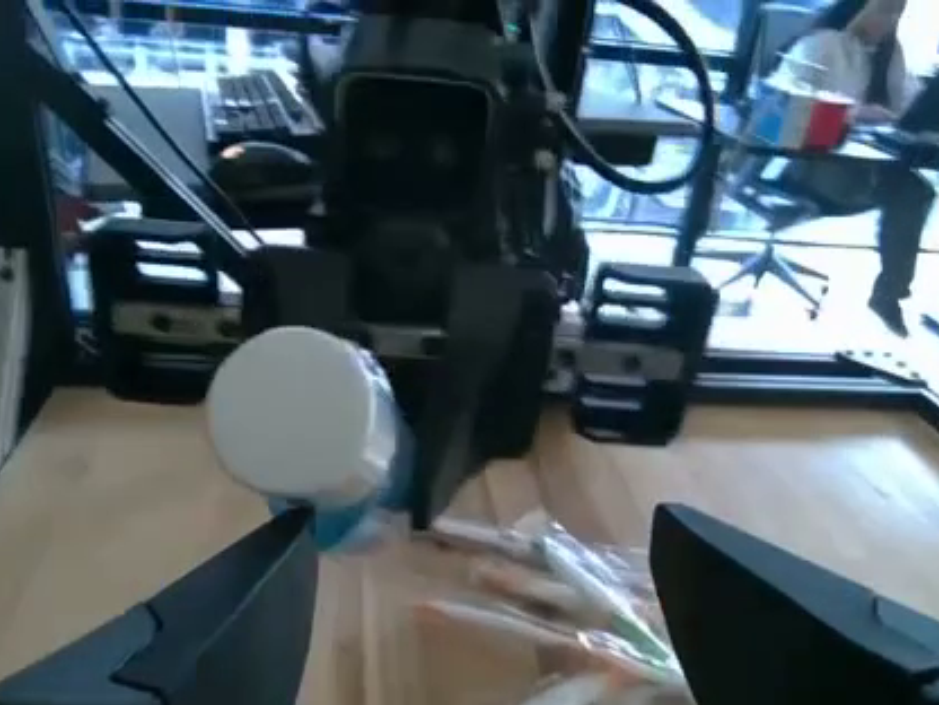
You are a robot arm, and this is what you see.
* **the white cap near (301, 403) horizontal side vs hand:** left
